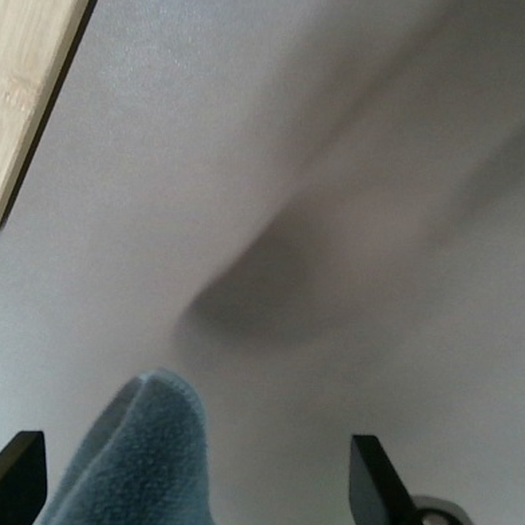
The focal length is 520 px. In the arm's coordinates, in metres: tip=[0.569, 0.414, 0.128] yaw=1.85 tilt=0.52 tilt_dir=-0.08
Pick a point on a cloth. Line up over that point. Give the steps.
Cloth: at (126, 494)
Going straight down, the gripper lands at: (261, 233)
Error right in the image ≈ -0.024 m
Error up in the image ≈ -0.018 m
Image right, in the arm's axes = (cos(yaw), sin(yaw)) = (cos(1.85), sin(1.85)) = (-0.276, 0.961)
Image up, in the arm's axes = (-sin(yaw), cos(yaw)) = (-0.961, -0.276)
Move = error right × image right + error up × image up = -0.024 × (-0.276, 0.961) + (-0.018) × (-0.961, -0.276) = (0.024, -0.018) m
Target = tip + move = (0.569, 0.414) + (0.024, -0.018) = (0.593, 0.396) m
Distance to move = √(0.024² + (-0.018)²) = 0.030 m
Lined up to begin with (within 0.02 m)? 0.030 ≥ 0.02, so no
